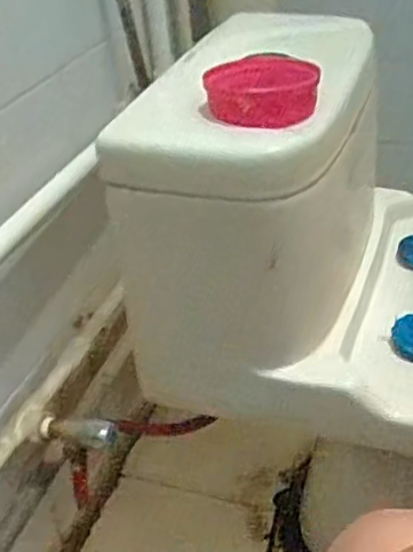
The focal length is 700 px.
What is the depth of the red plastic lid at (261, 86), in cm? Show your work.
Endpoints: (201, 80), (320, 80)
True span ~ 10.0 cm
Apparent span = 320 - 201 = 119 px
Depth = focal length * true span / apparent span = 700 * 10.0 / 119 = 58.8 cm
